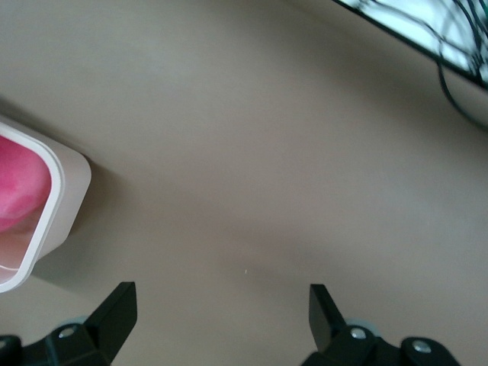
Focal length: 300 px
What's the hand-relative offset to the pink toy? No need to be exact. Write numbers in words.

Left by thirty-two centimetres, then up by five centimetres, then forward by twenty-nine centimetres.

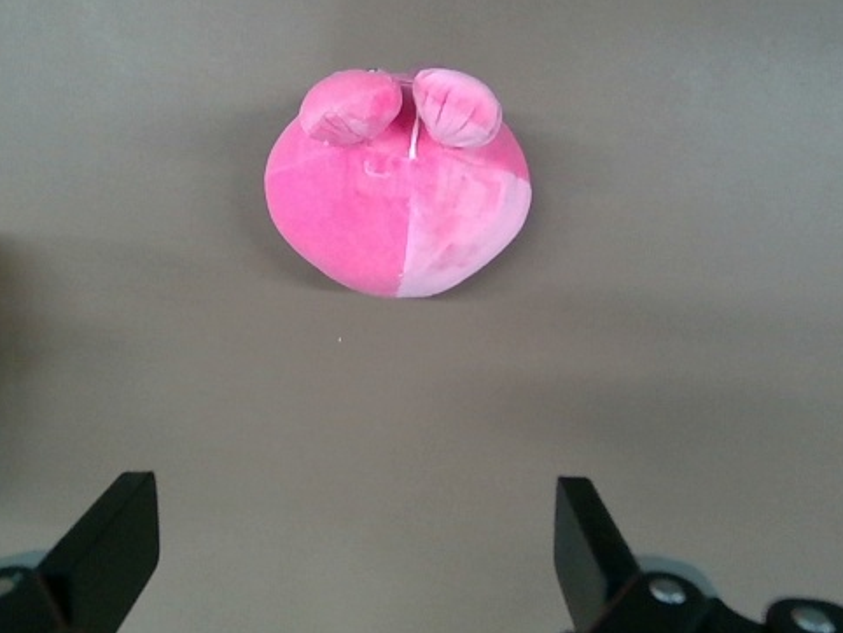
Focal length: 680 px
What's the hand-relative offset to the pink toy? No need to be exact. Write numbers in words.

Right by one centimetre, then up by seven centimetres, then forward by twenty-six centimetres.

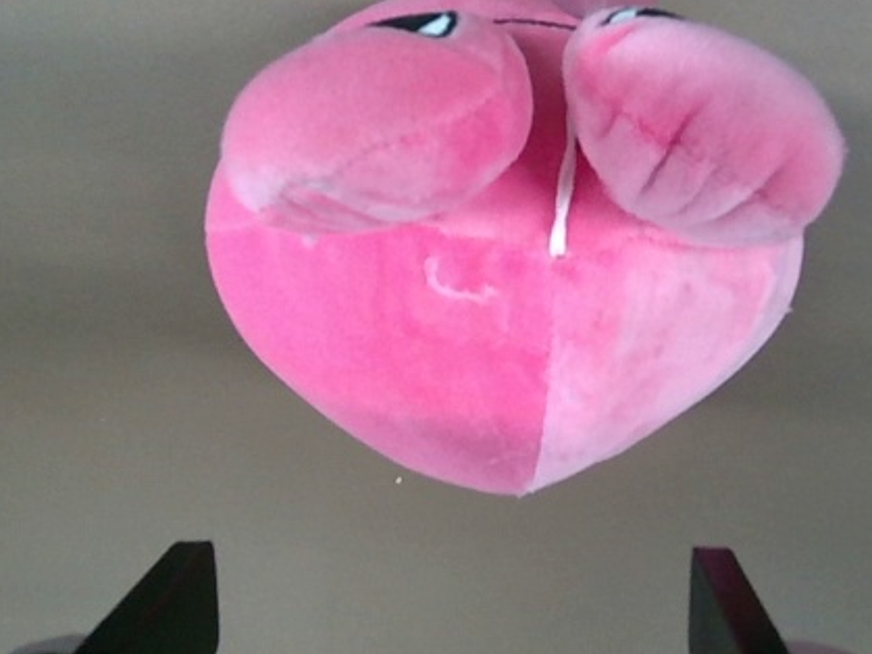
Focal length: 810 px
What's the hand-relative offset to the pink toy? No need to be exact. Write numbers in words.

Right by one centimetre, then up by seven centimetres, then forward by two centimetres.

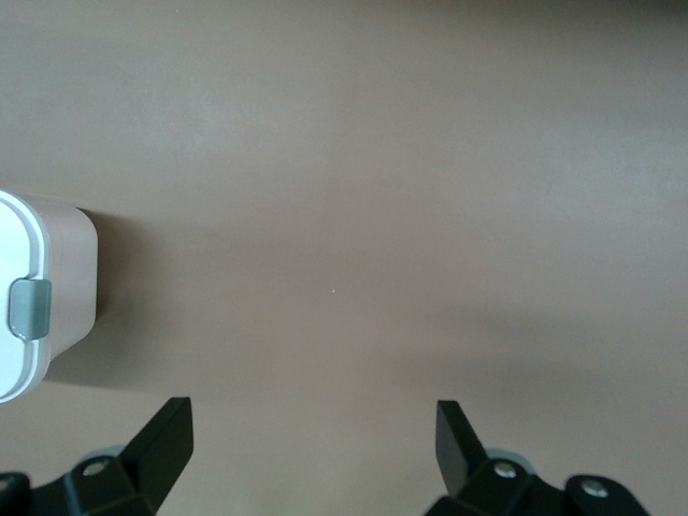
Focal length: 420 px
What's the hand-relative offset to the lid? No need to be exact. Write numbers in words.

Left by thirty-two centimetres, then up by one centimetre, then forward by twenty-seven centimetres.

